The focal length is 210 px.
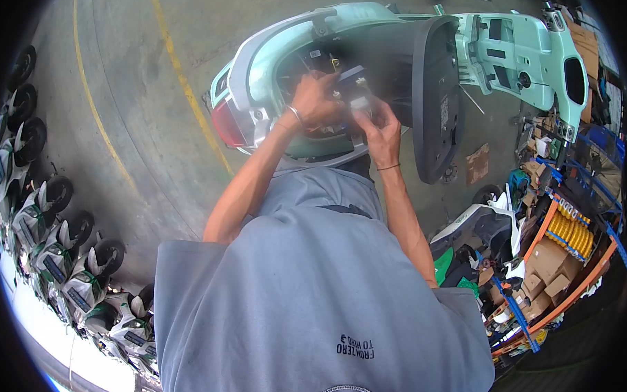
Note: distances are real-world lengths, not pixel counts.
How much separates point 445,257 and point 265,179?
1577 millimetres

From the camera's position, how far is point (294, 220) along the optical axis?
0.868 feet

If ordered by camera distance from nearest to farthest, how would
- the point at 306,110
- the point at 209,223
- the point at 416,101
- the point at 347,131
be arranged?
the point at 416,101 < the point at 209,223 < the point at 306,110 < the point at 347,131

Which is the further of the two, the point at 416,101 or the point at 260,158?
the point at 260,158

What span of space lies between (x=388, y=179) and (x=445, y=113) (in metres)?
0.169

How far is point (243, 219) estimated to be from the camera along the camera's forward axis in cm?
32.9

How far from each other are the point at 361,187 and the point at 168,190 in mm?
1408

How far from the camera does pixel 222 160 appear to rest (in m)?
1.257

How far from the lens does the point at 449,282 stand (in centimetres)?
119.4

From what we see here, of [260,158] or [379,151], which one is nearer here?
[260,158]

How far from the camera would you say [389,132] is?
0.355 metres

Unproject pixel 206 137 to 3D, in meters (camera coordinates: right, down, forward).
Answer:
(-0.666, -0.359, 1.169)

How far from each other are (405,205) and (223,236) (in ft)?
1.069

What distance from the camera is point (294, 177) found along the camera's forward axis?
396 mm

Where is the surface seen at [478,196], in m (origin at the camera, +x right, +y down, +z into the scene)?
(1.792, 0.017, 1.791)

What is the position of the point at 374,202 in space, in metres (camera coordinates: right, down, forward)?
(0.136, 0.016, 0.459)

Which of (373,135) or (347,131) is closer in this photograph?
(373,135)

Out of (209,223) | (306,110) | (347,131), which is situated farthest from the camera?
(347,131)

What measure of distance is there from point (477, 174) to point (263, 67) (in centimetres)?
228.6

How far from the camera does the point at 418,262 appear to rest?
0.363m

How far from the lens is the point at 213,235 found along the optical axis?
1.014 feet

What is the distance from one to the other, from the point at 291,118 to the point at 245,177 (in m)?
0.125

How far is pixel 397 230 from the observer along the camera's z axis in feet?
1.260
